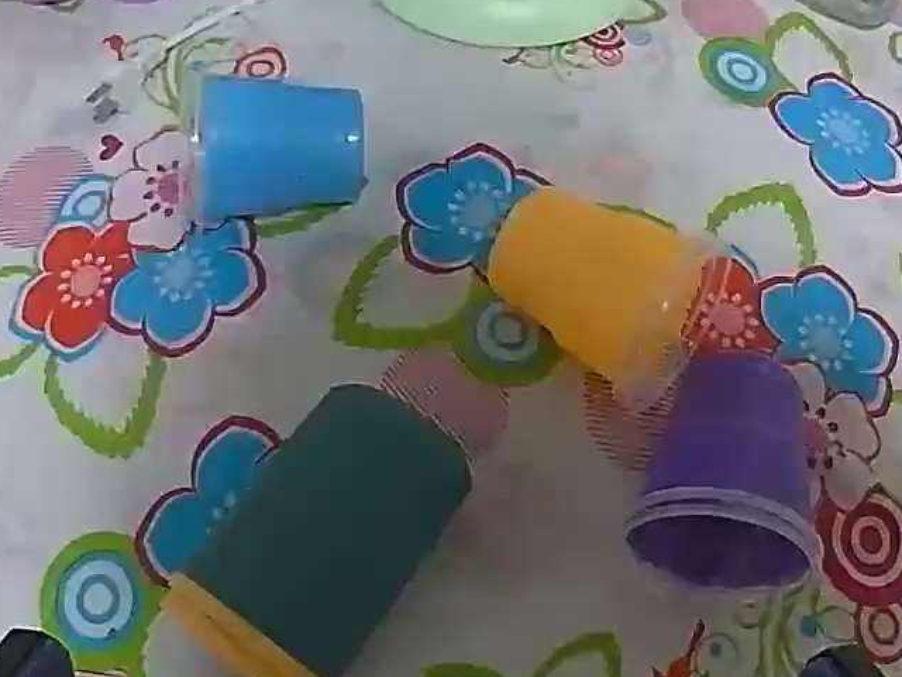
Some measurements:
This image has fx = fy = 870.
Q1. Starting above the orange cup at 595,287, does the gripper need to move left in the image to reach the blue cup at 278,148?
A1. Yes

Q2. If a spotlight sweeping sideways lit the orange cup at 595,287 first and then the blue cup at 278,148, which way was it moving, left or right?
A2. Left

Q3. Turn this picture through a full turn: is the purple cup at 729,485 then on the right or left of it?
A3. Right

